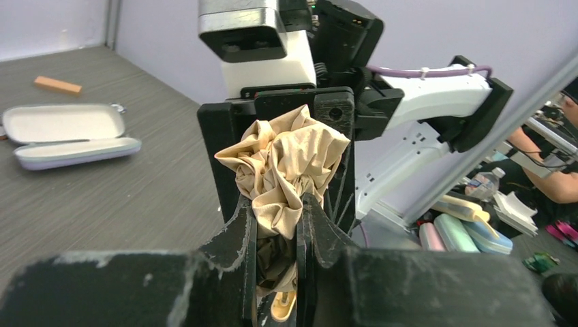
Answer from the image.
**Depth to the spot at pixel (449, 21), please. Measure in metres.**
0.612

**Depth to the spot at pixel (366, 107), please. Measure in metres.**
0.290

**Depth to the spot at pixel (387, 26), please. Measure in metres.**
0.649

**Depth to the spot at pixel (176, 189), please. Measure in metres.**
0.573

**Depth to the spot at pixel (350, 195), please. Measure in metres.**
0.208

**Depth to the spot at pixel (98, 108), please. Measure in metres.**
0.599

